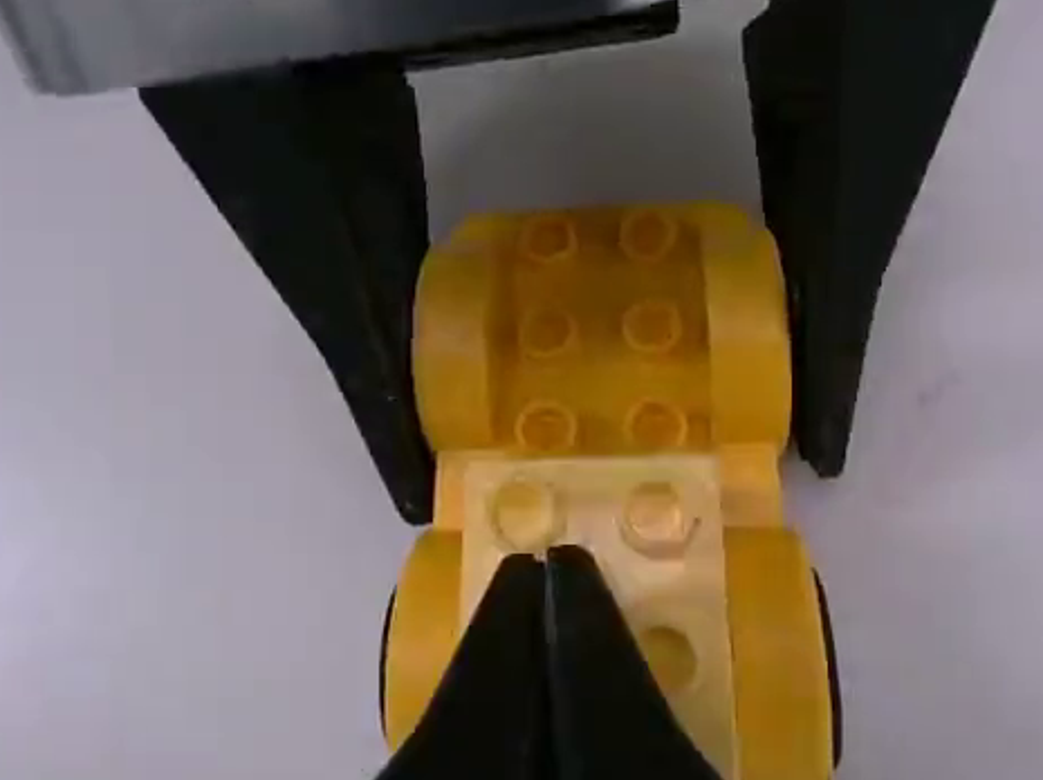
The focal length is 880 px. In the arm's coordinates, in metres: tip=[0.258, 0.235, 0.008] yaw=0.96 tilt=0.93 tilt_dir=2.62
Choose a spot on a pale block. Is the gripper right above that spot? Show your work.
Pale block: pixel (597, 514)
Where the gripper would land: (589, 637)
Offset right in the picture ≈ 0.006 m
Offset up in the picture ≈ 0.011 m
Picture right, in the arm's axes = (cos(yaw), sin(yaw)) = (cos(0.96), sin(0.96)) = (0.574, 0.819)
Picture up, in the arm's axes = (-sin(yaw), cos(yaw)) = (-0.819, 0.574)
Move = offset right × picture right + offset up × picture up = 0.006 × (0.574, 0.819) + 0.011 × (-0.819, 0.574) = (-0.006, 0.011) m
Target = tip + move = (0.258, 0.235) + (-0.006, 0.011) = (0.252, 0.246) m
Length of the move = √((-0.006)² + 0.011²) = 0.013 m
Lined up (within 0.02 m)? 0.013 < 0.02, so yes
